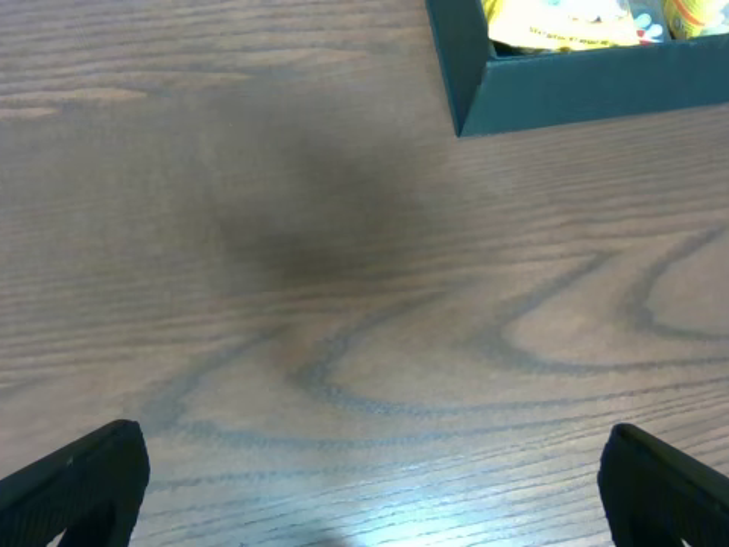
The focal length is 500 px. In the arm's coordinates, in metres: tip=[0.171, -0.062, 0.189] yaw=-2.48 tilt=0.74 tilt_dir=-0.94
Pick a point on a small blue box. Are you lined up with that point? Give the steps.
Small blue box: at (520, 91)
Where the gripper would land if it went straight down: (355, 427)
Error right in the image ~ 0.093 m
Error up in the image ~ 0.193 m
Image right, in the arm's axes = (cos(yaw), sin(yaw)) = (cos(-2.48), sin(-2.48)) = (-0.789, -0.614)
Image up, in the arm's axes = (-sin(yaw), cos(yaw)) = (0.614, -0.789)
Move = error right * image right + error up * image up = 0.093 * (-0.789, -0.614) + 0.193 * (0.614, -0.789) = (0.045, -0.209) m
New position = tip + move = (0.171, -0.062) + (0.045, -0.209) = (0.216, -0.271) m
Distance to move = sqrt(0.045**2 + (-0.209)**2) = 0.214 m
Lined up (within 0.02 m)? 0.214 >= 0.02, so no
